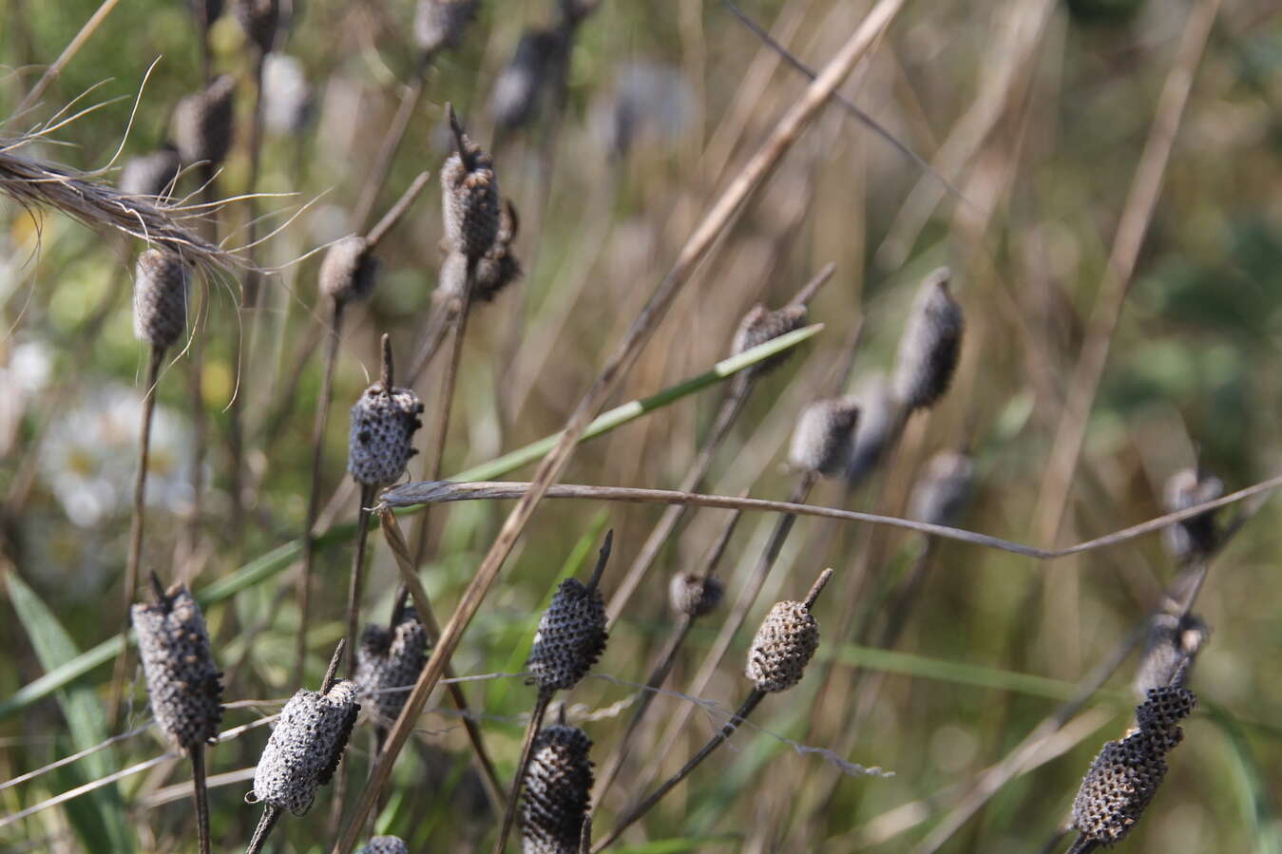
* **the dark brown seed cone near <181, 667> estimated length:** 0.8 inches
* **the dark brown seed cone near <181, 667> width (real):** 0.4 inches
